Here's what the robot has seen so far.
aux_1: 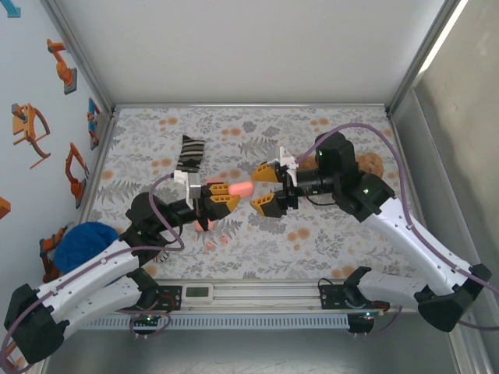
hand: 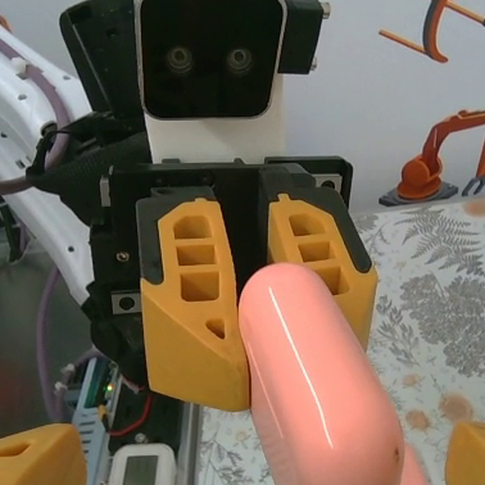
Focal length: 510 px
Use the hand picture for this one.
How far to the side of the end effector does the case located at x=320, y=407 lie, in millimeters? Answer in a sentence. It comes to 10 millimetres right.
